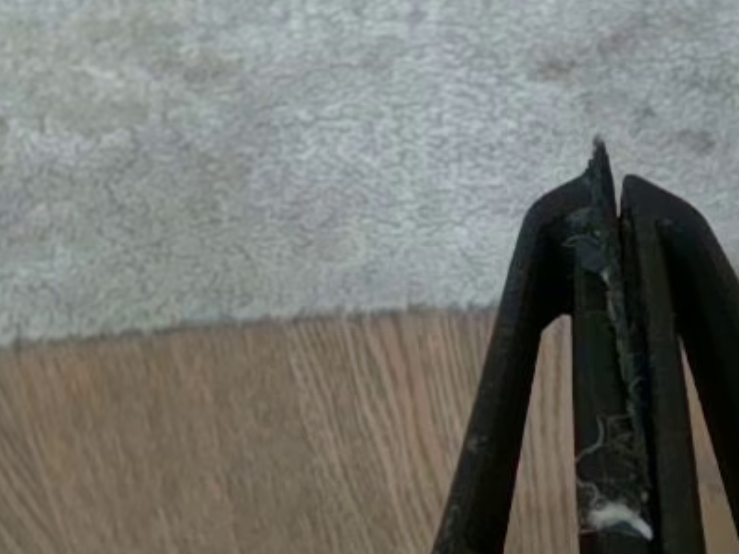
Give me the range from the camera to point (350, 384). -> approx. 52.2 cm
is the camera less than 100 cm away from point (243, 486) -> yes
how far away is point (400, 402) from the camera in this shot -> approx. 52.4 cm
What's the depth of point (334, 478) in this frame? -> approx. 54.3 cm
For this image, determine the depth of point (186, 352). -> approx. 52.4 cm
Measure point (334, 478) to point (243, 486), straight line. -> approx. 4.2 cm
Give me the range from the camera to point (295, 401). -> approx. 52.8 cm
